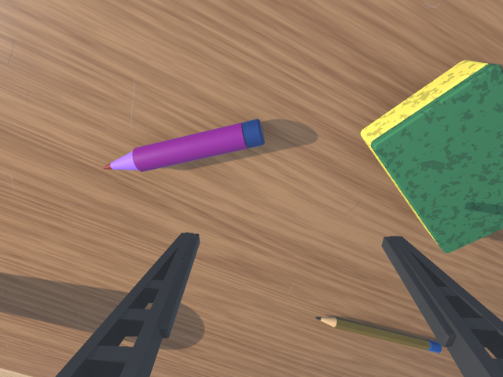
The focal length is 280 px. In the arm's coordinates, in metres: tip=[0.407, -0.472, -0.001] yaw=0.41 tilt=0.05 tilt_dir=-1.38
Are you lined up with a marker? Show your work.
Marker: at (192, 147)
Going straight down, the gripper lands at: (280, 150)
Offset right in the picture ≈ -0.049 m
Offset up in the picture ≈ 0.007 m
Picture right, in the arm's axes = (cos(yaw), sin(yaw)) = (cos(0.41), sin(0.41)) = (0.917, 0.399)
Picture up, in the arm's axes = (-sin(yaw), cos(yaw)) = (-0.399, 0.917)
Move = offset right × picture right + offset up × picture up = -0.049 × (0.917, 0.399) + 0.007 × (-0.399, 0.917) = (-0.048, -0.013) m
Goal = tip + move = (0.407, -0.472) + (-0.048, -0.013) = (0.359, -0.485) m
Length of the move = √((-0.048)² + (-0.013)²) = 0.050 m
Lined up (within 0.02 m)? 0.050 ≥ 0.02, so no
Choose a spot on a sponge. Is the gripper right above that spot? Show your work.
Sponge: at (448, 153)
Going straight down, the gripper lands at: (280, 150)
Offset right in the picture ≈ 0.082 m
Offset up in the picture ≈ 0.009 m
Picture right, in the arm's axes = (cos(yaw), sin(yaw)) = (cos(0.41), sin(0.41)) = (0.917, 0.399)
Picture up, in the arm's axes = (-sin(yaw), cos(yaw)) = (-0.399, 0.917)
Move = offset right × picture right + offset up × picture up = 0.082 × (0.917, 0.399) + 0.009 × (-0.399, 0.917) = (0.072, 0.041) m
Goal = tip + move = (0.407, -0.472) + (0.072, 0.041) = (0.479, -0.431) m
Length of the move = √(0.072² + 0.041²) = 0.083 m
Lined up (within 0.02 m)? 0.083 ≥ 0.02, so no
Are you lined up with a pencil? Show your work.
Pencil: at (382, 334)
Going straight down, the gripper lands at: (280, 150)
Offset right in the picture ≈ 0.096 m
Offset up in the picture ≈ -0.168 m
Picture right, in the arm's axes = (cos(yaw), sin(yaw)) = (cos(0.41), sin(0.41)) = (0.917, 0.399)
Picture up, in the arm's axes = (-sin(yaw), cos(yaw)) = (-0.399, 0.917)
Move = offset right × picture right + offset up × picture up = 0.096 × (0.917, 0.399) + (-0.168) × (-0.399, 0.917) = (0.155, -0.116) m
Goal = tip + move = (0.407, -0.472) + (0.155, -0.116) = (0.562, -0.588) m
Length of the move = √(0.155² + (-0.116)²) = 0.194 m
Lined up (within 0.02 m)? 0.194 ≥ 0.02, so no
